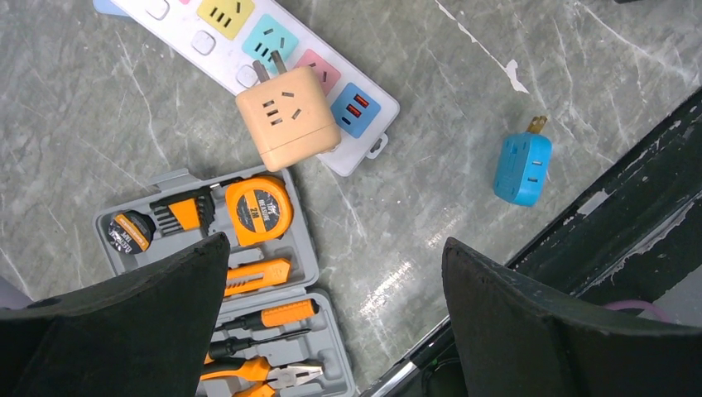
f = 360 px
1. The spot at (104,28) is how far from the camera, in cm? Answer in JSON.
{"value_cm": 33.0}
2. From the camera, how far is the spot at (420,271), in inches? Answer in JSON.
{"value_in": 13.9}
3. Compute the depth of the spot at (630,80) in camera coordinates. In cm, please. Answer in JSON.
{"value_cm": 30.8}
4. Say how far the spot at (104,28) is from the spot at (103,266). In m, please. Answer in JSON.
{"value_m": 0.238}
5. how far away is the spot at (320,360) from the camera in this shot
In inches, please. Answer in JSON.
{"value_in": 14.6}
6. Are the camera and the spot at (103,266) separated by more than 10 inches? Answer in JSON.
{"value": true}
